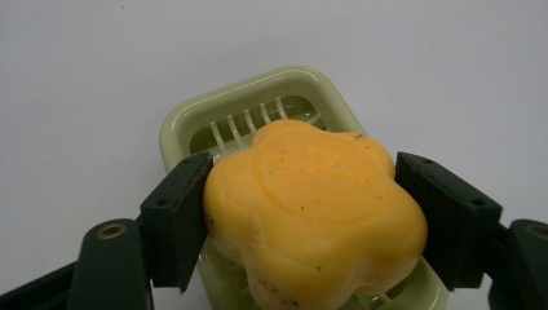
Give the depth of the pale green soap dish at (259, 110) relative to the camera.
approximately 142 millimetres
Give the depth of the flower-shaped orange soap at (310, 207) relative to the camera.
approximately 67 millimetres
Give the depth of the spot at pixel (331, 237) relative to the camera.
approximately 62 millimetres
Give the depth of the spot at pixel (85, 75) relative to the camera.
approximately 170 millimetres
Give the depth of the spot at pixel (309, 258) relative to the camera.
approximately 60 millimetres
